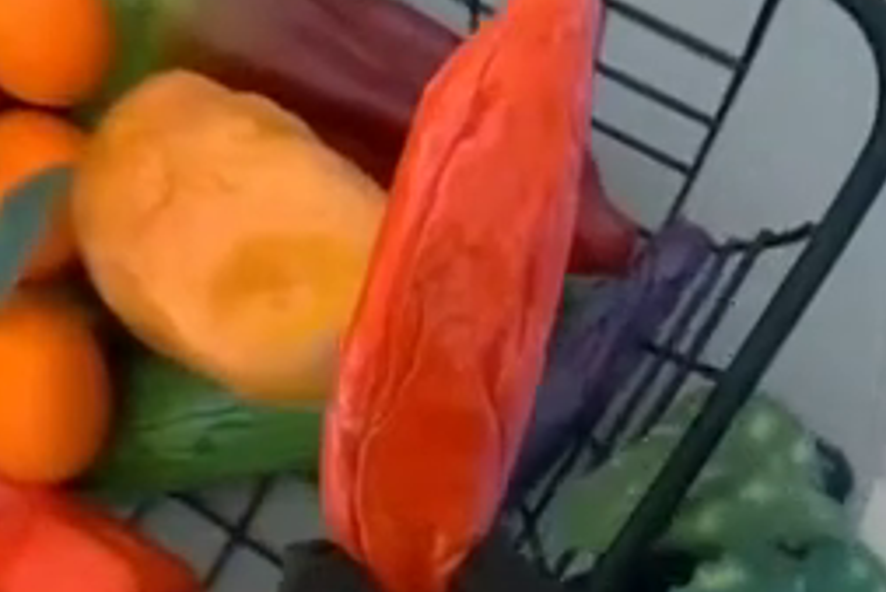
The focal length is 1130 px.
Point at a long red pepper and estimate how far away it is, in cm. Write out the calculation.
Location: (464, 296)
Edge pixels: (322, 475), (503, 498)
Size in the image = √((503 - 322)² + (498 - 475)²) = 182 px
Physical size ≈ 1.6 cm
Distance from the camera = focal length × physical size / size in the image = 1130 × 1.6 / 182 = 9.9 cm
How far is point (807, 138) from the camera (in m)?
0.281
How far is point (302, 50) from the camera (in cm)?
24.6
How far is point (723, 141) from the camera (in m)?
0.287
